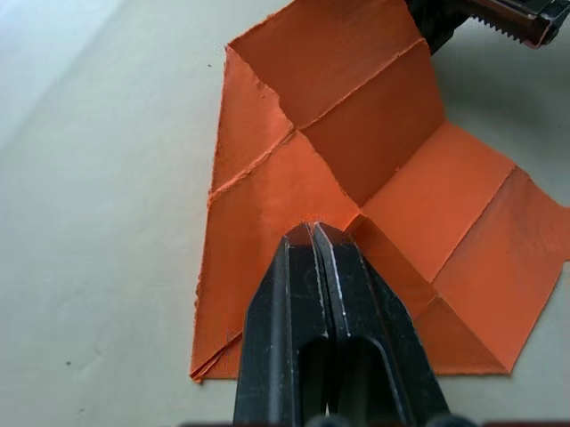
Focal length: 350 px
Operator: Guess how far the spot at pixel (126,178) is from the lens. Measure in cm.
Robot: ~13.1 centimetres
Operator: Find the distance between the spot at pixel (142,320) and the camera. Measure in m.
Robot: ~0.106 metres
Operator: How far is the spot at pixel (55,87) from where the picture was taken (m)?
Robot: ~0.147 metres
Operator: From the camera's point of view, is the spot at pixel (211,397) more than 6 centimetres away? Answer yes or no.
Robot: Yes
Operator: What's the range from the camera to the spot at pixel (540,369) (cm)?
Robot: ~10.6 centimetres
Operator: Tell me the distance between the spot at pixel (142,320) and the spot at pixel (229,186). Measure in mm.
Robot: ~49 millimetres
